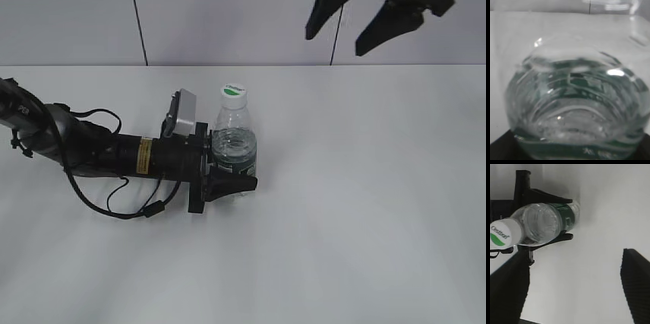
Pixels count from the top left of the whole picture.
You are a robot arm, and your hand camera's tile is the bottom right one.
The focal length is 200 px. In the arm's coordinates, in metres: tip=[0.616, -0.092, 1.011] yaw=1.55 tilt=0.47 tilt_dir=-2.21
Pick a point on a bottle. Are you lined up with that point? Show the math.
Bottle: pixel (546, 220)
Spot straight below the gripper: (627, 215)
Error right in the picture ≈ -0.099 m
Error up in the picture ≈ 0.001 m
Picture right, in the arm's axes = (cos(yaw), sin(yaw)) = (cos(1.55), sin(1.55)) = (0.021, 1.000)
Picture up, in the arm's axes = (-sin(yaw), cos(yaw)) = (-1.000, 0.021)
Move = error right · picture right + error up · picture up = -0.099 · (0.021, 1.000) + 0.001 · (-1.000, 0.021) = (-0.003, -0.099) m
New position = tip + move = (0.616, -0.092) + (-0.003, -0.099) = (0.613, -0.191) m
Length of the move = √((-0.003)² + (-0.099)²) = 0.099 m
Lined up (within 0.02 m)? 0.099 ≥ 0.02, so no
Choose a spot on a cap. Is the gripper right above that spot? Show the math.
Cap: pixel (505, 232)
Spot straight below the gripper: (627, 215)
Error right in the picture ≈ -0.111 m
Error up in the picture ≈ -0.003 m
Picture right, in the arm's axes = (cos(yaw), sin(yaw)) = (cos(1.55), sin(1.55)) = (0.021, 1.000)
Picture up, in the arm's axes = (-sin(yaw), cos(yaw)) = (-1.000, 0.021)
Move = error right · picture right + error up · picture up = -0.111 · (0.021, 1.000) + (-0.003) · (-1.000, 0.021) = (0.001, -0.111) m
New position = tip + move = (0.616, -0.092) + (0.001, -0.111) = (0.617, -0.203) m
Length of the move = √(0.001² + (-0.111)²) = 0.111 m
Lined up (within 0.02 m)? 0.111 ≥ 0.02, so no
